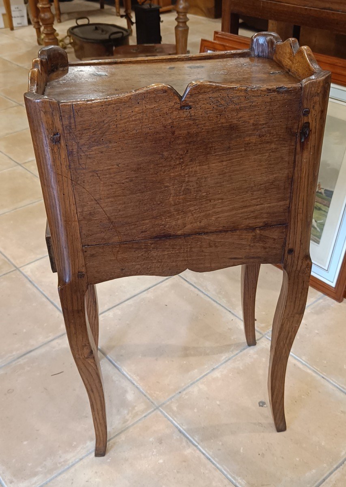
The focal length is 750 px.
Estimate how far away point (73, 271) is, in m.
1.181
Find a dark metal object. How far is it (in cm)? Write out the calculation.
Pixel: (96, 38)
Edges: (70, 39), (128, 37)
Size in the image = √((128 − 70)² + (39 − 37)²) = 58 px
Actual size ≈ 27.5 cm
Depth = focal length × actual size / size in the image = 750 × 27.5 / 58 = 355.6 cm
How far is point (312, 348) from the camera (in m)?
1.689
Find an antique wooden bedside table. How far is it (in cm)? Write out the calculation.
Pixel: (179, 178)
Edges: (65, 324), (296, 41)
Size in the image = √((296 − 65)² + (324 − 41)²) = 365 px
Actual size ≈ 56.5 cm
Depth = focal length × actual size / size in the image = 750 × 56.5 / 365 = 116.1 cm
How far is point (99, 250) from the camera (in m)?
1.178
